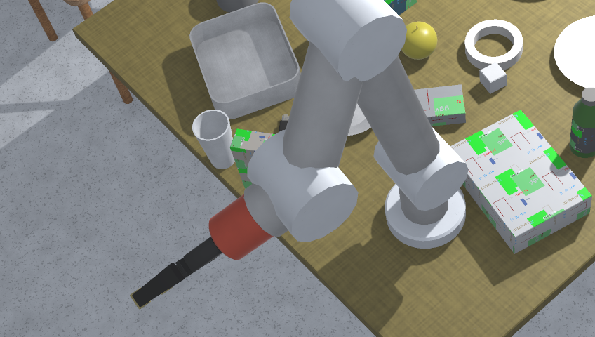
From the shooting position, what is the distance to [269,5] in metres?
2.144

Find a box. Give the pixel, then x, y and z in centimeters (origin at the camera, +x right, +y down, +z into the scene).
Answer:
(443, 104), at (26.8, -11.7, 196.9)

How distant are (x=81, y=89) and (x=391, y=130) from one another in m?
1.823

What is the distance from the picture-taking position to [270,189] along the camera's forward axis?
4.666ft

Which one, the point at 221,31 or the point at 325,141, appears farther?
the point at 221,31

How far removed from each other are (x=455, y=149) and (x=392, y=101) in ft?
1.358

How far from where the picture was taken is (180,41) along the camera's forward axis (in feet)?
7.202

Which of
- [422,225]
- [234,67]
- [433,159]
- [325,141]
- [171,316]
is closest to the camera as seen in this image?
[325,141]

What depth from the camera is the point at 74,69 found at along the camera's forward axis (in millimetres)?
3248

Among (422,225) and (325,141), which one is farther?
(422,225)

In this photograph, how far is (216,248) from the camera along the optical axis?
147.4 cm

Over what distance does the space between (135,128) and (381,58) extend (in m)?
1.802

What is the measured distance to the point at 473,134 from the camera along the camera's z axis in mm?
1890

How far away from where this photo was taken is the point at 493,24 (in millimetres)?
2064

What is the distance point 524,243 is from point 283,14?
28.29 inches

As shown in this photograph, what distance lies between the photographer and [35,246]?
2.918m

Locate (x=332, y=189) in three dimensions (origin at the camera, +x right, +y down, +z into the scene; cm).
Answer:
(4.6, 2.7, 139.1)

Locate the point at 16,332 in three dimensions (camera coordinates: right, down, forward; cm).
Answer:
(-73.1, 42.6, 278.0)
